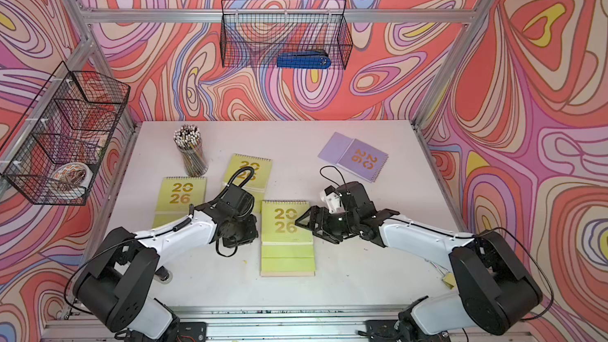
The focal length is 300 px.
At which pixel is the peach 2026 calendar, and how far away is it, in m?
(264, 274), 0.849 m
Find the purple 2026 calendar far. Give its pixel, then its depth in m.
(354, 155), 1.108 m
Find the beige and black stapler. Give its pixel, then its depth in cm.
(161, 274), 80.7 cm
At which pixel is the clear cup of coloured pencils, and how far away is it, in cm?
(188, 138), 92.7 cm
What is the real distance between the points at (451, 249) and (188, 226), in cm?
45.4
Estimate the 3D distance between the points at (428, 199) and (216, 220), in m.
0.752
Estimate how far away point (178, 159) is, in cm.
100.5
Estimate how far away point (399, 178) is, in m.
1.052
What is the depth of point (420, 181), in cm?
104.8
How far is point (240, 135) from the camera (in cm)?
124.7
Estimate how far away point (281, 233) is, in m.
0.894
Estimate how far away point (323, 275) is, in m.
0.850
